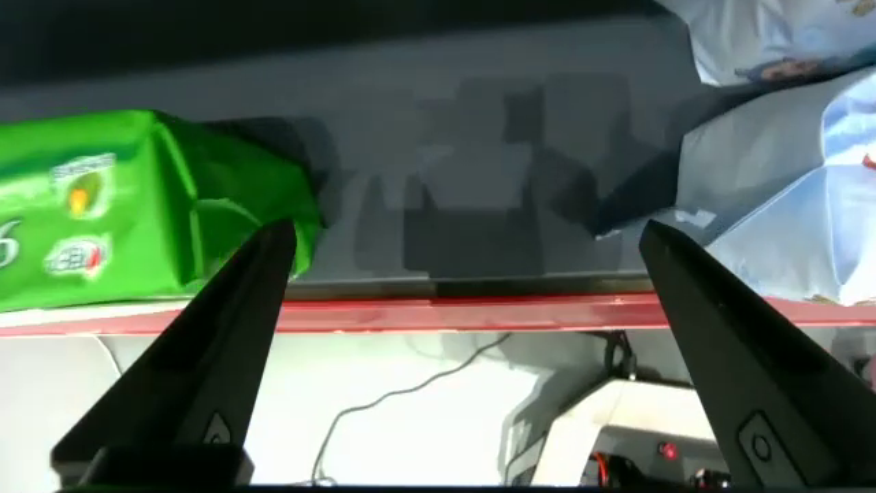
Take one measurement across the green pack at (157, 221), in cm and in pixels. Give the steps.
True size ≈ 6.1 cm
Edge pixels: (149, 110), (163, 299)
Size in the image = √((163 - 149)² + (299 - 110)²) = 190 px
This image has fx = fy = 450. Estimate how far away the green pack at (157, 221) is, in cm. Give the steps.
Depth = focal length × true size / size in the image = 450 × 6.1 / 190 = 14.4 cm
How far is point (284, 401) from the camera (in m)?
1.179
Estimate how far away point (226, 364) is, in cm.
8.8
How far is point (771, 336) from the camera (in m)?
0.083
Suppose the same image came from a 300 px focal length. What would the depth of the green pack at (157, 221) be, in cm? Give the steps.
Depth = focal length × true size / size in the image = 300 × 6.1 / 190 = 9.6 cm
